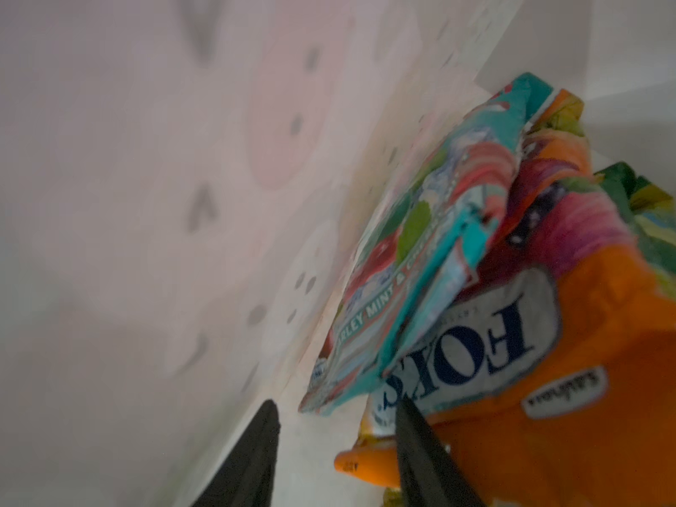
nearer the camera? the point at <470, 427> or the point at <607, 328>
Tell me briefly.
It looks like the point at <607, 328> is nearer.
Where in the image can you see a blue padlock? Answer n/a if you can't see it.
n/a
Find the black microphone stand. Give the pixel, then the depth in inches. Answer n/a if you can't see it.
n/a
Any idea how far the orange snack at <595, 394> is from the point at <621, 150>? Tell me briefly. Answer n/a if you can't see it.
Somewhere around 6.4 in.
